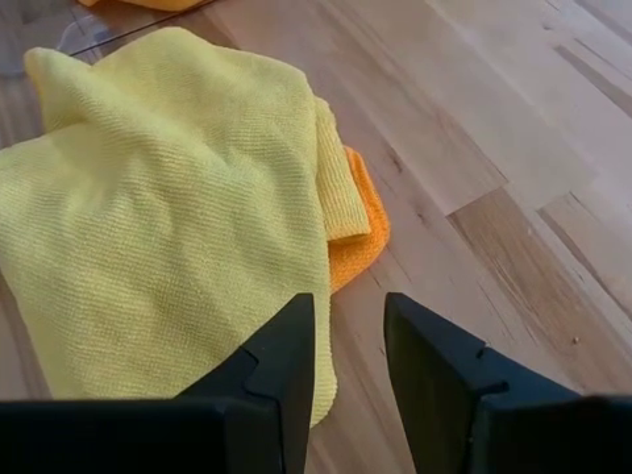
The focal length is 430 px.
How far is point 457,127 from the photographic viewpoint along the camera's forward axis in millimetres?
260

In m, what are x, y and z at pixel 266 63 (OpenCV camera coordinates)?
(-0.028, -0.097, 0.240)

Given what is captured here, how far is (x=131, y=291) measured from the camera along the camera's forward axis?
0.174 metres

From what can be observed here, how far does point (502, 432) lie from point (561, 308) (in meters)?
0.185

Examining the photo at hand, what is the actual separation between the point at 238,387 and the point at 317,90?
24.8cm

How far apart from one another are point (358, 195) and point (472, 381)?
0.488 ft

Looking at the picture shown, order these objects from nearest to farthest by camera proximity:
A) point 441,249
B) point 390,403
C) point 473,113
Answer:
point 390,403 → point 441,249 → point 473,113

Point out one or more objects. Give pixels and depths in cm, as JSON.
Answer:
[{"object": "yellow towel", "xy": [149, 210], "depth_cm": 18.0}, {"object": "orange towel", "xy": [366, 241], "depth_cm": 20.7}]

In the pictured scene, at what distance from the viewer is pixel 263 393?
0.195 ft

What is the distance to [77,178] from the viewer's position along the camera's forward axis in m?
0.199

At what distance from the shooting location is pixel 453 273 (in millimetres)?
220

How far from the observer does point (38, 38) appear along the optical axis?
31.4 cm

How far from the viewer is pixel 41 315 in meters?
0.176

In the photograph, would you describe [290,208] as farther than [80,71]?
No

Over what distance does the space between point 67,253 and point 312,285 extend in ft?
0.335

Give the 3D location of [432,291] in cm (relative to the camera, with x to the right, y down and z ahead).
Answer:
(5.9, 2.8, 21.6)

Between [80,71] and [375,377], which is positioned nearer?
[375,377]

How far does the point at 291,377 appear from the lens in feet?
0.213
